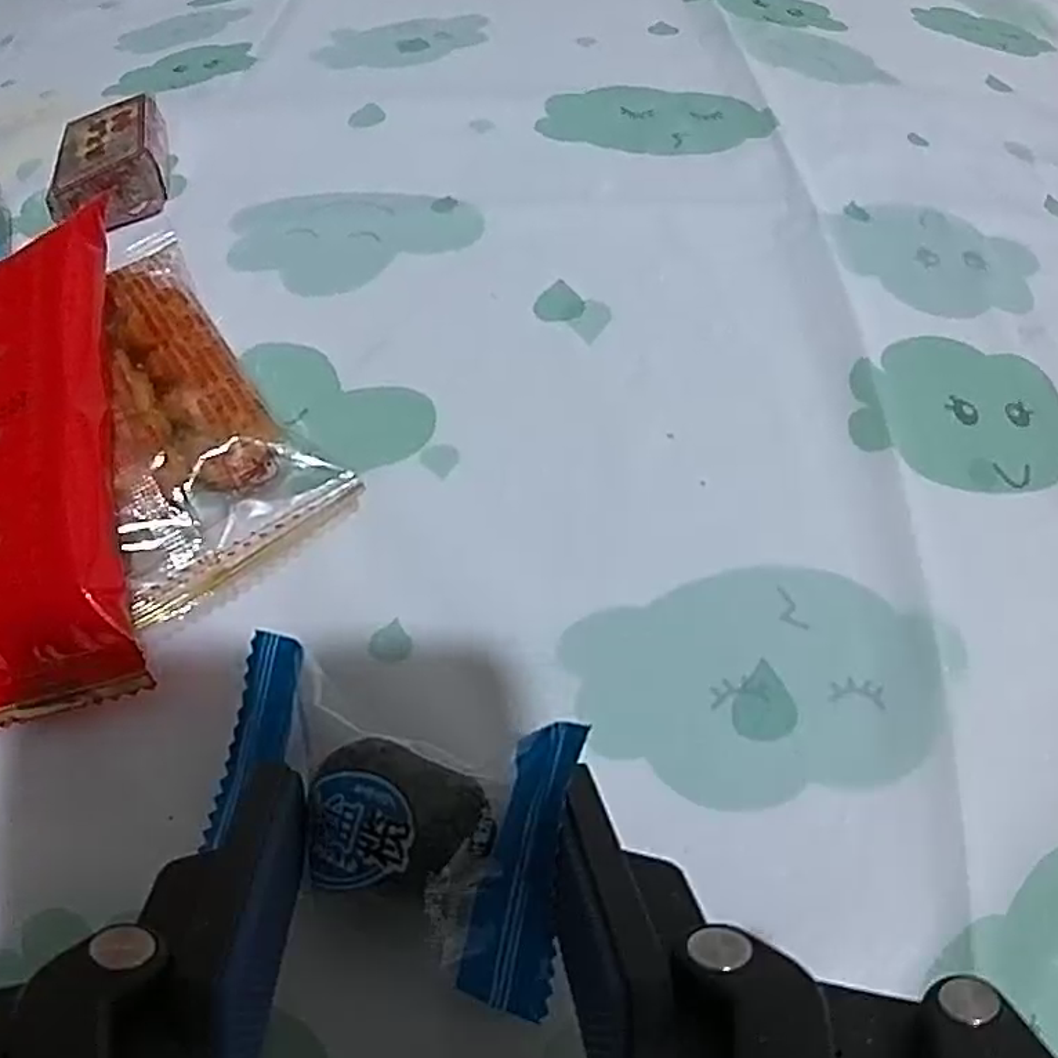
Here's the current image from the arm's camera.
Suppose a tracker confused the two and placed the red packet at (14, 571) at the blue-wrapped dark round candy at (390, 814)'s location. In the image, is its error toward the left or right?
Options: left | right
right
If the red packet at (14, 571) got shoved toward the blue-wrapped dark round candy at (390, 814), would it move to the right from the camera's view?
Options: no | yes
yes
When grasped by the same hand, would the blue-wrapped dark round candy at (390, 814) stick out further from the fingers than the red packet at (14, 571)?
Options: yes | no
no
